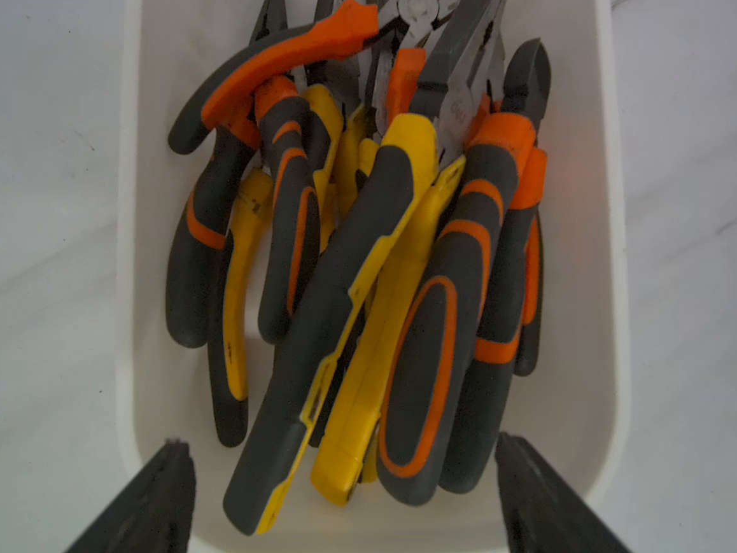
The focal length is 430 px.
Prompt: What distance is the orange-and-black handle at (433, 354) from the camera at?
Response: Approximately 125 millimeters.

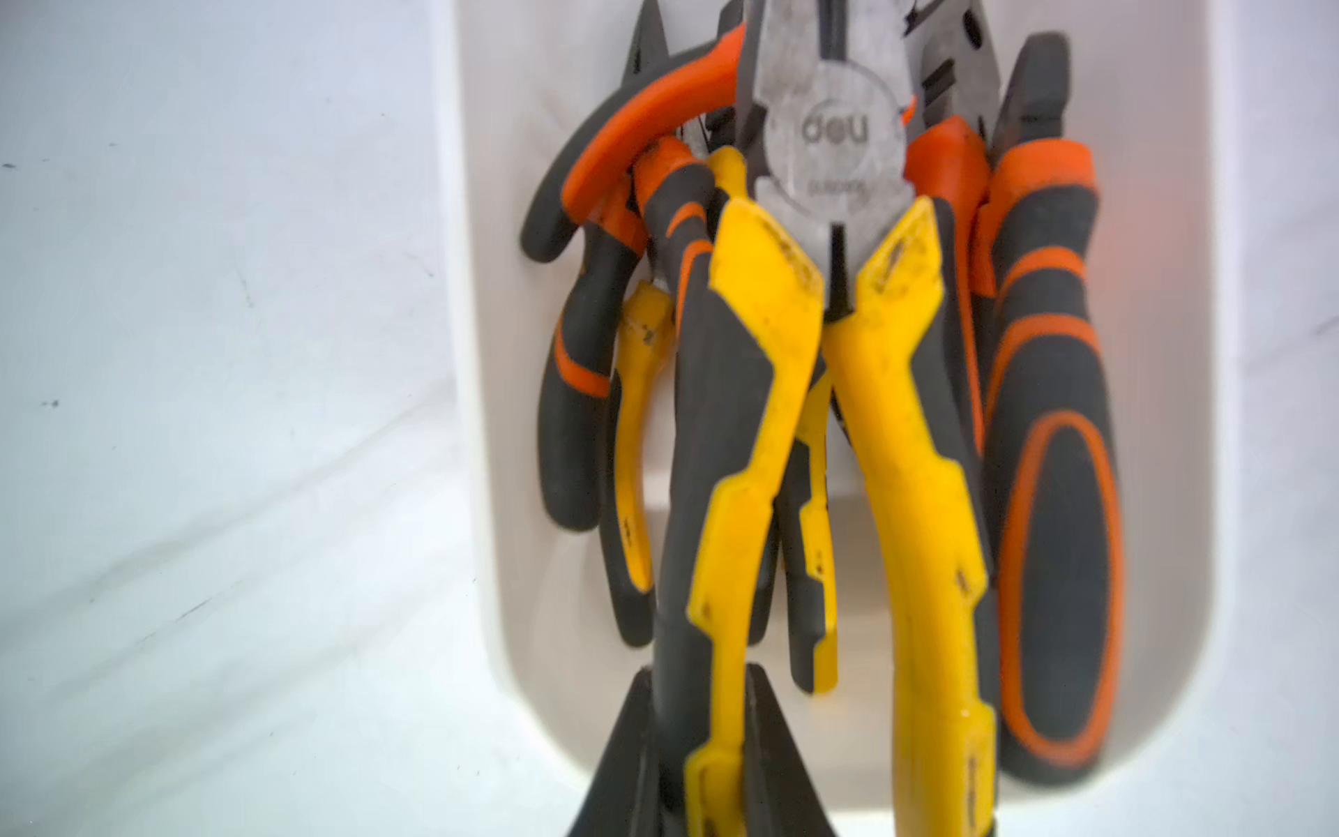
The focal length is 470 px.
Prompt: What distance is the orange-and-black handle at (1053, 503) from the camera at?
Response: Approximately 84 millimeters.

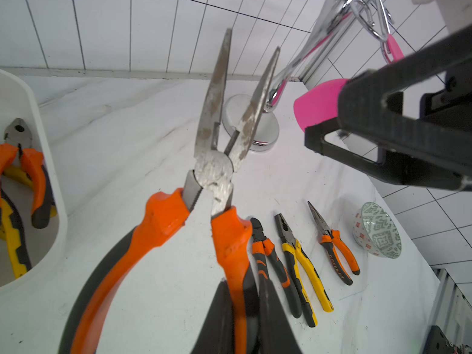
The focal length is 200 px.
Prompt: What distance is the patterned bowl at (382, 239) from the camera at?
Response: Approximately 485 millimeters.

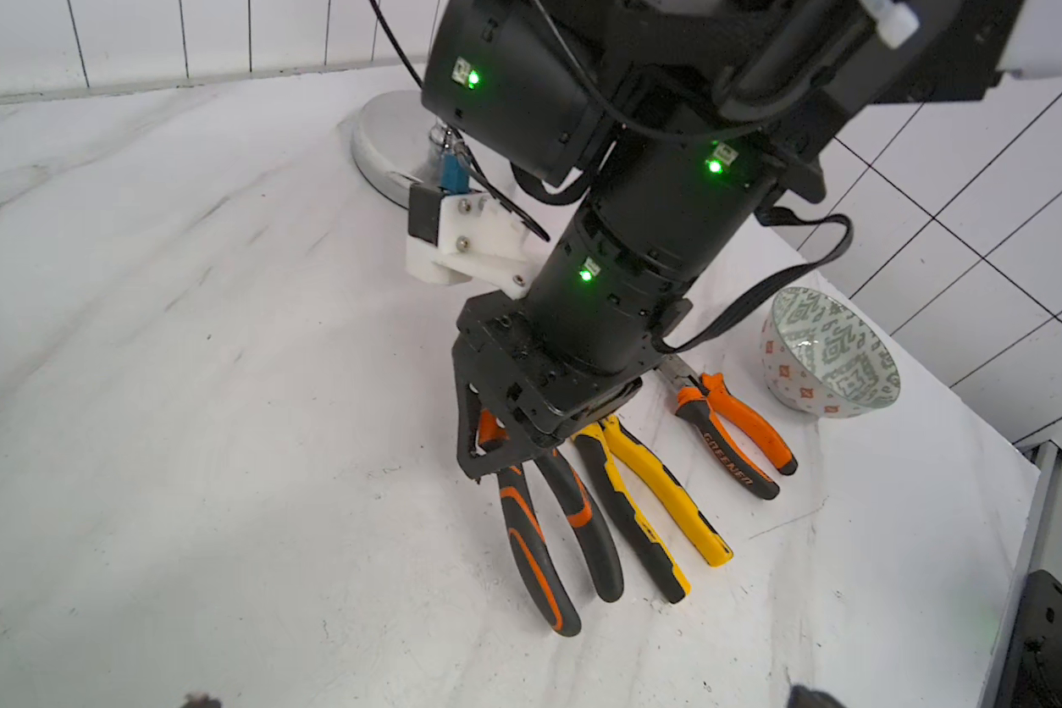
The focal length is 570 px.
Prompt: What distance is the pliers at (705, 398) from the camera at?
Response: Approximately 430 millimeters.

